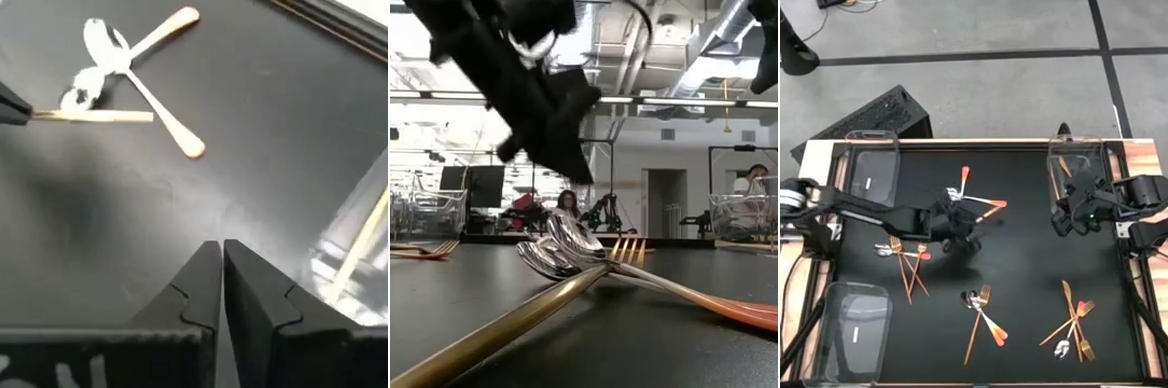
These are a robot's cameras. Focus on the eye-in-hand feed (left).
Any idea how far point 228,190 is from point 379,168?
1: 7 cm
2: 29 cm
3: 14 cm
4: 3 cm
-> 3
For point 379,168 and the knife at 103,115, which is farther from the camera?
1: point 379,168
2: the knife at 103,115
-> 2
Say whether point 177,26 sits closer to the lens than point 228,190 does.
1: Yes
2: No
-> 2
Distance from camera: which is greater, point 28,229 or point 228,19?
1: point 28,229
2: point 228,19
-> 2
